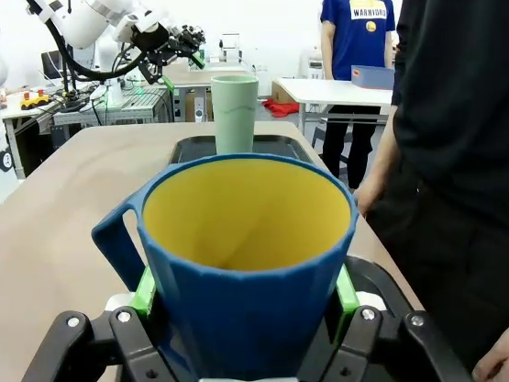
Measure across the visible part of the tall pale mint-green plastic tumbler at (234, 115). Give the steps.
Actual size ~ 7.2 cm
Edge pixels: (214, 115), (254, 115)
Size in pixels = 254 - 214 = 40 px
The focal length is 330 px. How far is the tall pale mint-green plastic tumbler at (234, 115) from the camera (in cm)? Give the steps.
Depth = focal length * actual size / size in pixels = 330 * 7.2 / 40 = 59.4 cm
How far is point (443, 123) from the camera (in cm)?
34.2
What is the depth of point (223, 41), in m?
4.008
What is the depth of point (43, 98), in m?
1.680
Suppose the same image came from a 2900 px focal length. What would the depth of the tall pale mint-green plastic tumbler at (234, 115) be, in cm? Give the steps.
Depth = focal length * actual size / size in pixels = 2900 * 7.2 / 40 = 522.0 cm
